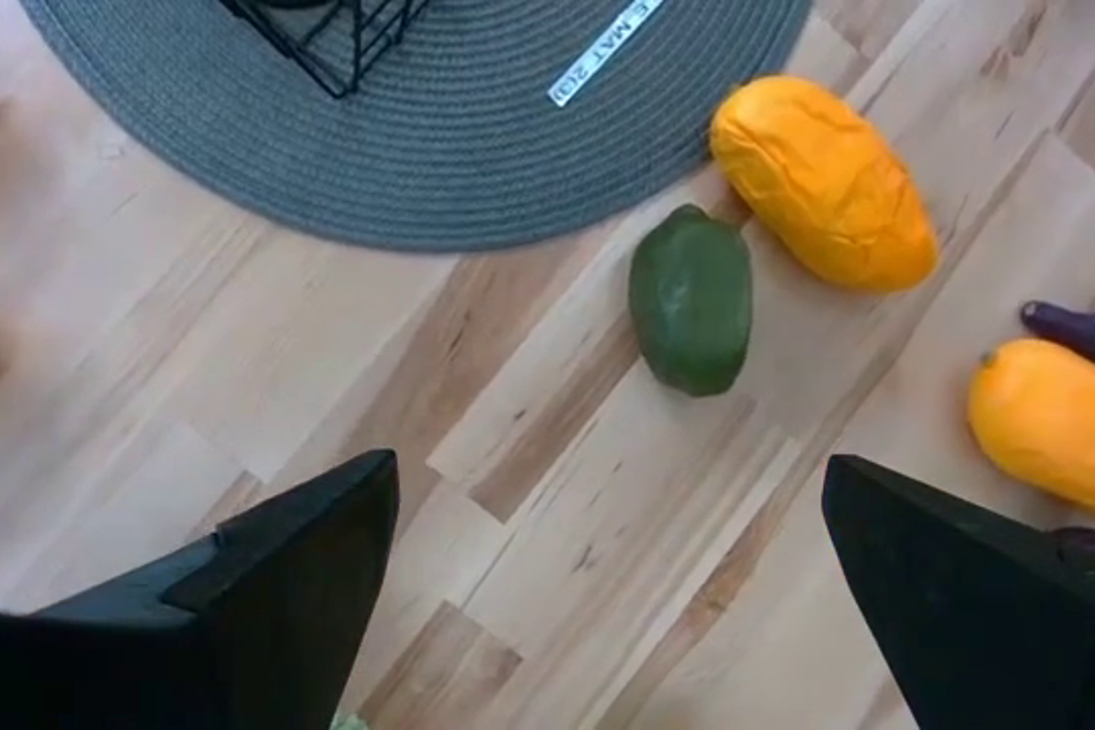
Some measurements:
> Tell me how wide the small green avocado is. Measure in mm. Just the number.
49
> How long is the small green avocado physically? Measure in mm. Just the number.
79
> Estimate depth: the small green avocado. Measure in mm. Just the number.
254
